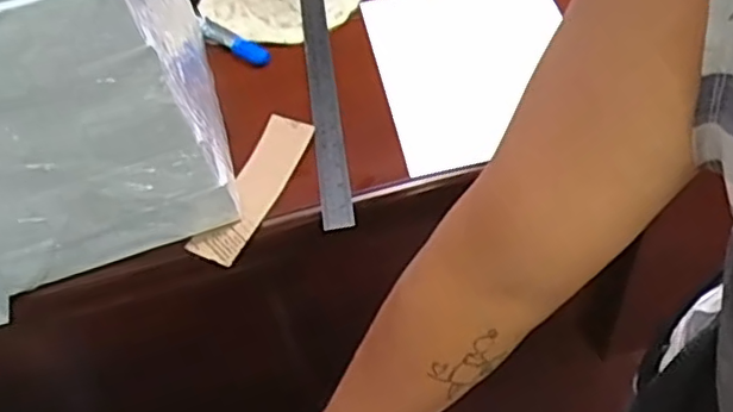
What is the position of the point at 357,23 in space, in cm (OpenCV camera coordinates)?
(-1.0, -21.3, 81.6)

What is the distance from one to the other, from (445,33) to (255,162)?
0.316 metres

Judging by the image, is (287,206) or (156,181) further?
(287,206)

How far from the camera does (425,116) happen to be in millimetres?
922

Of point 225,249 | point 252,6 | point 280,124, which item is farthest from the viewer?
point 252,6

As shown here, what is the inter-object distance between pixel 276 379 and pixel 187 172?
718 millimetres

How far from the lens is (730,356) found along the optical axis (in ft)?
1.084

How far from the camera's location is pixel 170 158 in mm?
573

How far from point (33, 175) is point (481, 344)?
361 millimetres

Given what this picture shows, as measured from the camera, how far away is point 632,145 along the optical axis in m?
0.248

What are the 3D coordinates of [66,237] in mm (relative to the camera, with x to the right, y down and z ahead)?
(-250, 26, 605)

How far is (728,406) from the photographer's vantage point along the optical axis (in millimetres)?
338

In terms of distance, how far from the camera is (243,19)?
80.0 centimetres

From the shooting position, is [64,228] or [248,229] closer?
[64,228]

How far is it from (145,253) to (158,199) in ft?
0.250

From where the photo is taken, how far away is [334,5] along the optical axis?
0.820m

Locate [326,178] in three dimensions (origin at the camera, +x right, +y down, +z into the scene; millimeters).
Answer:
(-38, -27, 671)

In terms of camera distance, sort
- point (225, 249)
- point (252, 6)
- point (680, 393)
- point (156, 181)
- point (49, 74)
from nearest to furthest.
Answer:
point (680, 393) < point (49, 74) < point (156, 181) < point (225, 249) < point (252, 6)

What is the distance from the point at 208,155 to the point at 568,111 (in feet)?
1.246

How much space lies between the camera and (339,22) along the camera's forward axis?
0.815m

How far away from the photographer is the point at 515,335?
1.271 ft

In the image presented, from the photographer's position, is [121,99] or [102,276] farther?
[102,276]

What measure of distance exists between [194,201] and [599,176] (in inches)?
16.72
